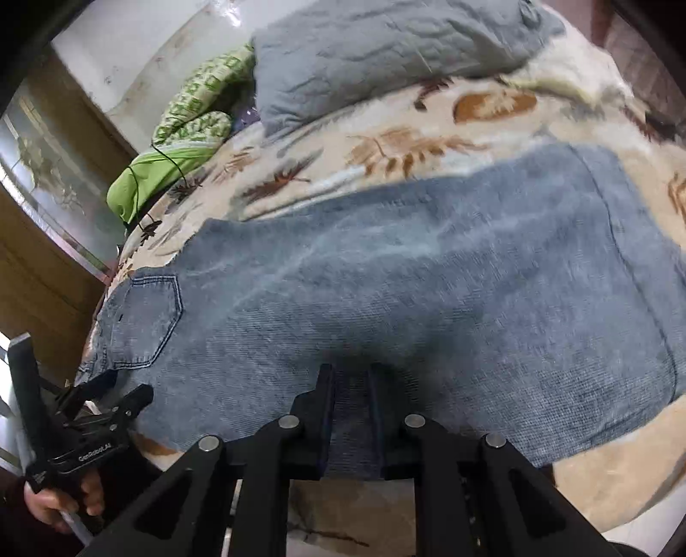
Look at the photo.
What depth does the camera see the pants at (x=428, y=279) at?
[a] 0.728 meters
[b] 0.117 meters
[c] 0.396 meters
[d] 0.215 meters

[b]

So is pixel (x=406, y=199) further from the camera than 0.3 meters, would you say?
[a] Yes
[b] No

[b]

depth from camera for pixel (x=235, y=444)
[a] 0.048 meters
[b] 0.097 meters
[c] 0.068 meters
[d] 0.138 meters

[c]

